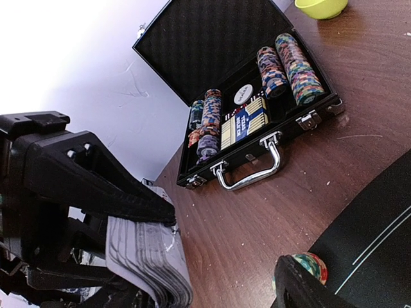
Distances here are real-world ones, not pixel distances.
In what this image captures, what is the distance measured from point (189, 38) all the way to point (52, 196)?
1.401ft

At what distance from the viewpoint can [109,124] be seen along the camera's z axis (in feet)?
1.758

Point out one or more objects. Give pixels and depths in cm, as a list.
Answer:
- metal handle (250, 174): 30.4 cm
- deck (151, 257): 7.8 cm

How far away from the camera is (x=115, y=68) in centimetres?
47.6

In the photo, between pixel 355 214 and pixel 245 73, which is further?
pixel 245 73

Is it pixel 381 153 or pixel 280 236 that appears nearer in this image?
pixel 381 153

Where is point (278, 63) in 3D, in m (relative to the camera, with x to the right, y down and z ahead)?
(0.112, -0.143, 0.320)

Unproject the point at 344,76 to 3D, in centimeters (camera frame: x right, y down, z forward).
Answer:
(18.3, -10.2, 24.3)

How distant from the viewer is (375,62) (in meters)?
0.209

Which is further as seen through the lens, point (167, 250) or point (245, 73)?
point (245, 73)

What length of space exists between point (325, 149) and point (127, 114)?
47.7 cm

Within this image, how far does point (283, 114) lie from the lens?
275mm

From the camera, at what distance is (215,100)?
42.4 cm

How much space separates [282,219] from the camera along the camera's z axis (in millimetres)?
228

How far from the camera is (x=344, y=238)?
6.35 inches

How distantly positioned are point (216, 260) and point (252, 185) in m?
0.114

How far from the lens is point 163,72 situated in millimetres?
482

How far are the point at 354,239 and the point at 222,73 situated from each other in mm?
392
